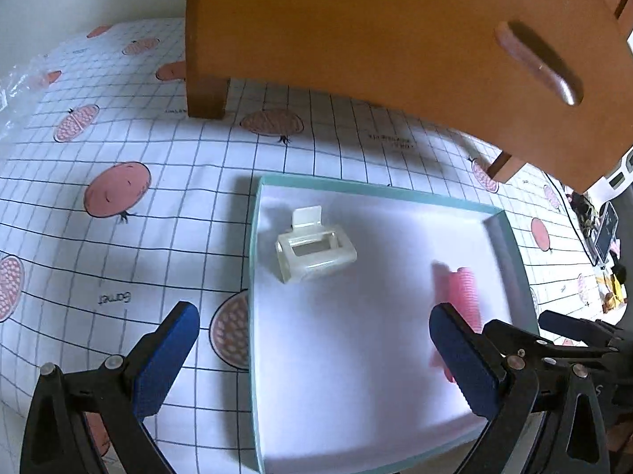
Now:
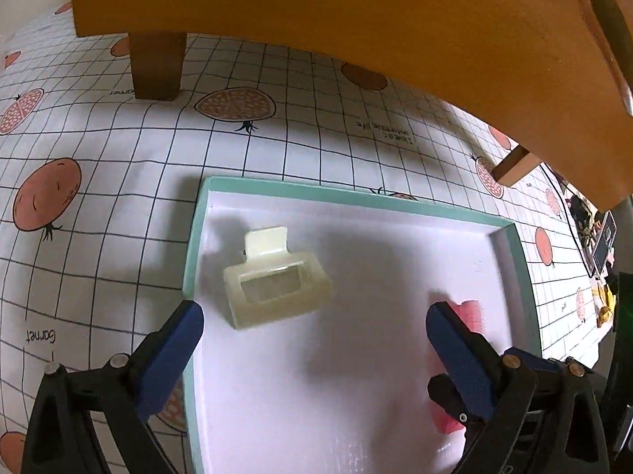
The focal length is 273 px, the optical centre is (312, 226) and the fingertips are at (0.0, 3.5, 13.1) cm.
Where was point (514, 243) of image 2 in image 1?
[505, 228]
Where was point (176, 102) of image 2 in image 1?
[224, 120]
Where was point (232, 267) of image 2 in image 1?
[284, 234]
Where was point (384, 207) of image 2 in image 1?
[393, 197]
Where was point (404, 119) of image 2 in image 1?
[408, 130]
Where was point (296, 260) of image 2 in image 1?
[328, 231]
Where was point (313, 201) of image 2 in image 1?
[338, 192]
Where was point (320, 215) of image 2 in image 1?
[343, 203]
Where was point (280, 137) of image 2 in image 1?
[309, 147]
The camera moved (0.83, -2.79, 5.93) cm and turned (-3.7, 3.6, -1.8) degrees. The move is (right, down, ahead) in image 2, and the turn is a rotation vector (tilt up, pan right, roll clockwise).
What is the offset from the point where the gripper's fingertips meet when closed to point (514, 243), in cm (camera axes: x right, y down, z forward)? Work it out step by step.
In image 1: (505, 228)
Lens distortion: noticeable, but triangulation still works here
Corrected for the turn = (505, 228) rotated by (3.7, -3.6, 1.8) degrees = (481, 216)
Disparity in x = 481 - 514 = -33 px
Pixels from centre = 481 - 312 = 169 px
Depth = (focal length * move right - pixels from centre * move ahead) / disparity = (273 * 0.83 - 169 * 5.93) / (-33) = (226.59 - 1002.17) / (-33) = -775.58 / (-33) = 23.5 cm
Right of the camera ~ 21.8 cm
Down from the camera ~ 1.8 cm
Offset = (right, down, depth) - fingertips = (21.8, 1.8, 23.5) - (0.0, 3.5, 13.1) = (21.8, -1.7, 10.4) cm
Is that point where the fingertips would close? no
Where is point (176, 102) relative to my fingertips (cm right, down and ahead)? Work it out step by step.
In image 1: (224, 120)
Lens distortion: too large to triangulate
Depth ~ 19.3 cm
Right of the camera ~ -11.5 cm
Down from the camera ~ -10.6 cm
Offset = (right, down, depth) - fingertips = (-11.5, -10.6, 19.3) - (0.0, 3.5, 13.1) = (-11.5, -14.1, 6.2) cm
Is that point where the fingertips would close? no
